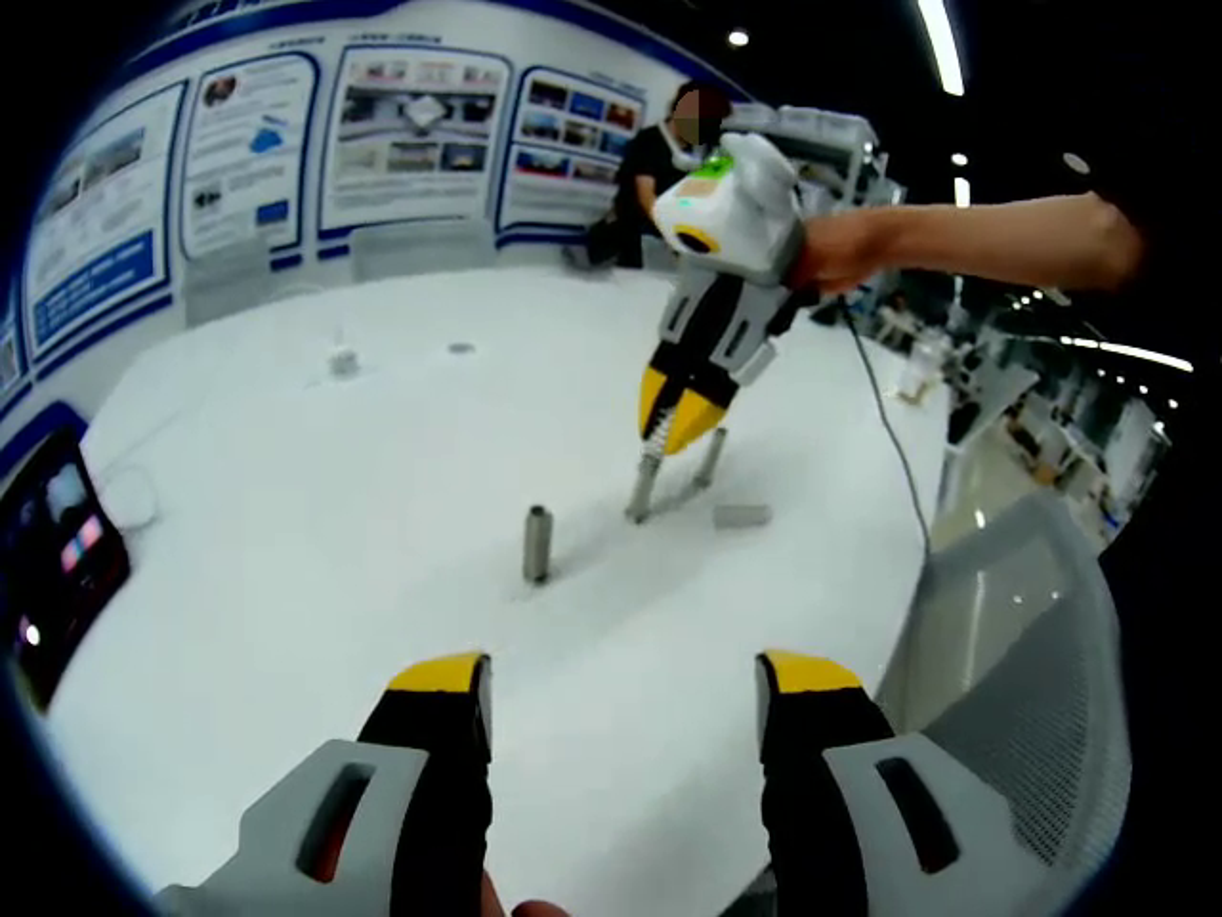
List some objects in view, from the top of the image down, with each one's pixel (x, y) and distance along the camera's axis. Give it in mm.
1. wall poster: [571, 134], 1841 mm
2. gray mesh chair: [449, 245], 935 mm
3. small white object: [342, 360], 382 mm
4. gray metal cylinder: [638, 507], 300 mm
5. small white object: [724, 516], 321 mm
6. gray metal cylinder: [539, 522], 216 mm

